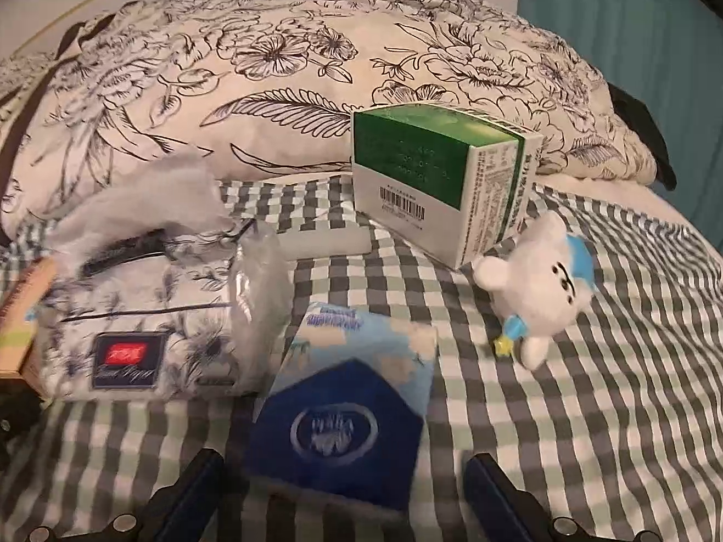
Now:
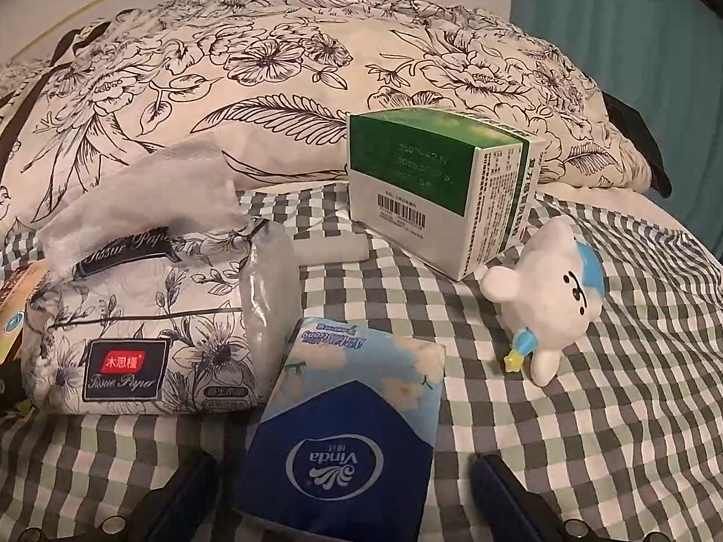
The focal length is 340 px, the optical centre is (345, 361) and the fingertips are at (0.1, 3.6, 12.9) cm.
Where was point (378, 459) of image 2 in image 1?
[372, 426]
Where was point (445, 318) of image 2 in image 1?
[441, 304]
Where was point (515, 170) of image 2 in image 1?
[510, 166]
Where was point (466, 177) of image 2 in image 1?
[462, 173]
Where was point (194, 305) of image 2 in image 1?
[189, 300]
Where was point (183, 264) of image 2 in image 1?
[179, 262]
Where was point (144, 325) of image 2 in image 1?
[145, 319]
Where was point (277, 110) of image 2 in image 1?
[284, 104]
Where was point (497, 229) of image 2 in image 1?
[493, 221]
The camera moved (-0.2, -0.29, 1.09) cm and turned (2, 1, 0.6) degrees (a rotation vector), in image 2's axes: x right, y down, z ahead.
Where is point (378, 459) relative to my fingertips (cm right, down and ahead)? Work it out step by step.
In image 1: (372, 426)
Lens distortion: small
Corrected for the turn = (372, 426) rotated by (-2, -1, -0.6) degrees = (367, 438)
Parallax in y = 438 - 459 = -21 px
Pixels from centre = 438 - 361 = 77 px
Depth = (focal length * move down - pixels from centre * move ahead) / parallax = (340 * (-0.29) - 77 * 1.09) / (-21) = (-98.6 - 83.93) / (-21) = -182.53 / (-21) = 8.7 cm
Right of the camera = (x - centre x) * depth / focal length = (378 - 345) * 8.7 / 340 = 0.8 cm
Down from the camera = (y - centre y) * depth / focal length = (459 - 361) * 8.7 / 340 = 2.5 cm
From the fingertips = (right, down, depth) - fingertips = (0.8, 2.5, 8.7) - (0.1, 3.6, 12.9) = (0.7, -1.1, -4.2) cm
Would the fingertips close on that exact spot? no
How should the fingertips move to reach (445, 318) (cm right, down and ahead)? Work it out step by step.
In image 1: (441, 304)
Lens distortion: small
Corrected for the turn = (441, 304) rotated by (-2, -1, -0.6) degrees = (434, 315)
Parallax in x = 434 - 445 = -11 px
Pixels from centre = 434 - 345 = 89 px
Depth = (focal length * move right - pixels from centre * move ahead) / parallax = (340 * (-0.2) - 89 * 1.09) / (-11) = (-68 - 97.01) / (-11) = -165.01 / (-11) = 15.0 cm
Right of the camera: about 4.6 cm
Down from the camera: about -2.0 cm
From the fingertips = (right, down, depth) - fingertips = (4.6, -2.0, 15.0) - (0.1, 3.6, 12.9) = (4.5, -5.6, 2.1) cm
Would the fingertips close on that exact spot? no
